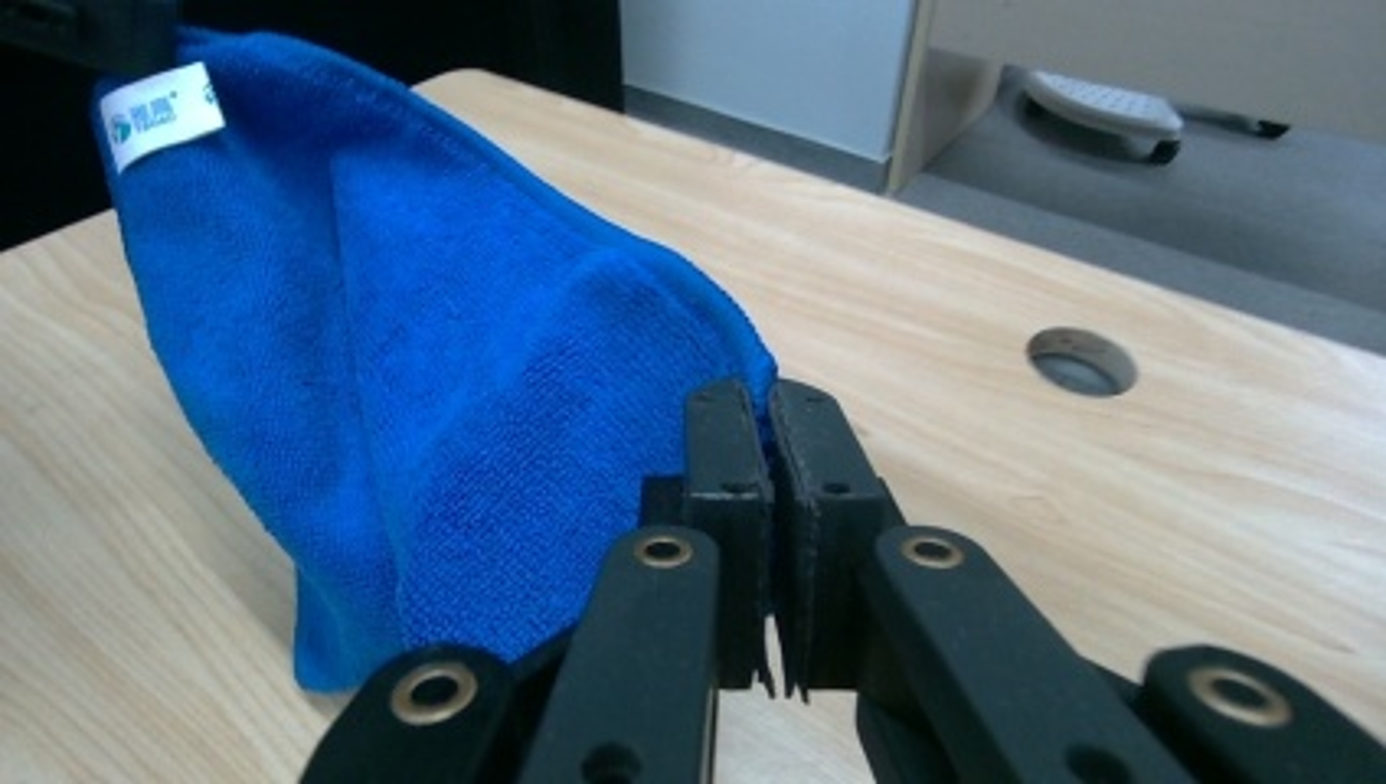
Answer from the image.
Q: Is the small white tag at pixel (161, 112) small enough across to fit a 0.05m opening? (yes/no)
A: yes
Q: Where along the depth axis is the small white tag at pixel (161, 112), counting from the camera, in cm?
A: Roughly 18.9cm from the viewpoint.
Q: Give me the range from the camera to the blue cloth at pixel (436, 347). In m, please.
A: Roughly 0.170m from the viewpoint.
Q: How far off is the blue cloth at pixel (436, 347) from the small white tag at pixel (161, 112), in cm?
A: It's about 10.5cm.
